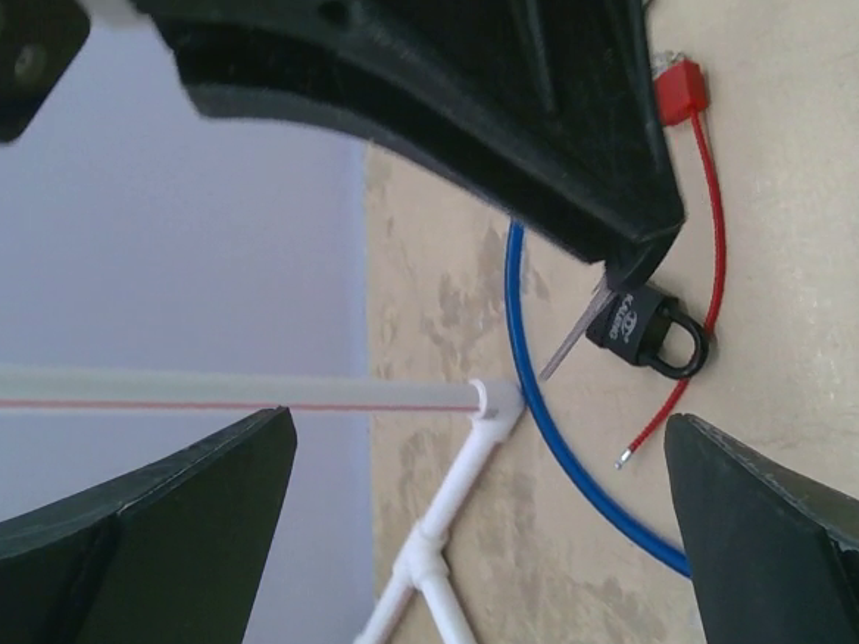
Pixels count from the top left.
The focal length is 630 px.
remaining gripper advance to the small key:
9 inches
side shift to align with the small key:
Right: 2 inches
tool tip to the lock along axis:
8 inches
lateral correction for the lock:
Right
